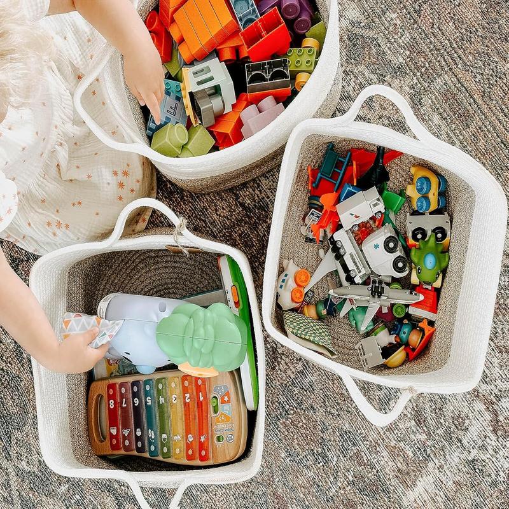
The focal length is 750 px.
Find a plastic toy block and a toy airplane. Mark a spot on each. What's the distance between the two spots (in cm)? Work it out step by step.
Plastic toy block: pixel (207, 91), depth ≈ 112.3 cm
Toy airplane: pixel (373, 298), depth ≈ 110.4 cm
Gap in the image plane ≈ 39.2 cm
Depth gap = 112.3 - 110.4 = 1.9 cm
Total distance = √(gap in the image plane² + depth gap²) = √(39.2² + 1.9²) = 39.2 cm
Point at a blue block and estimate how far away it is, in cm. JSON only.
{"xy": [169, 108], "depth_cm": 113.7}
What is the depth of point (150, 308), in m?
1.11
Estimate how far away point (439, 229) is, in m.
1.10
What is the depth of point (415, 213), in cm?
113.0
